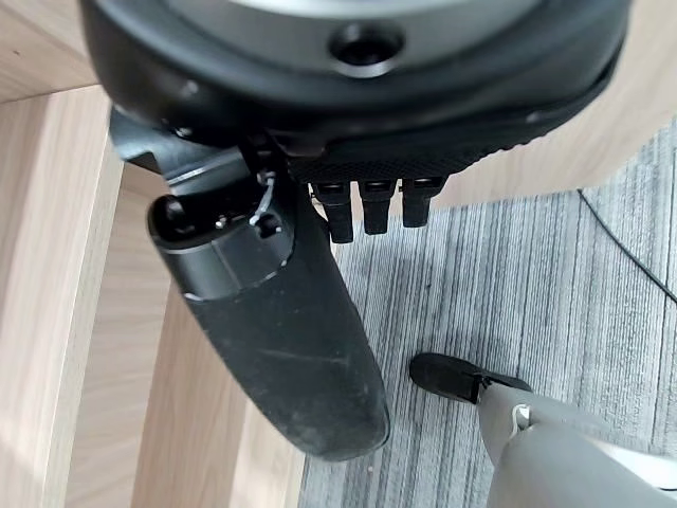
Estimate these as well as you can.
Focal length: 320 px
Q: How far into the scene is the spot at [69, 319], counting from the camera? [centimetres] Return JSON.
A: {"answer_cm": 22.4}
Q: The spot at [616, 98]: more than 20 cm from the lens or not? Return JSON.
A: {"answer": true}
Q: Does the spot at [446, 257] fall at a range of less than 100 cm from the camera? Return JSON.
A: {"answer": true}
Q: How far does the camera sit from the spot at [643, 330]? [centimetres] Return JSON.
A: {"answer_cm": 48.8}
Q: How far does the spot at [53, 349] lie from the point of view of this shot? [centimetres] Return JSON.
A: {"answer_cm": 22.6}
Q: From the camera, how far is the spot at [52, 255]? [centimetres] Return JSON.
A: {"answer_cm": 23.7}
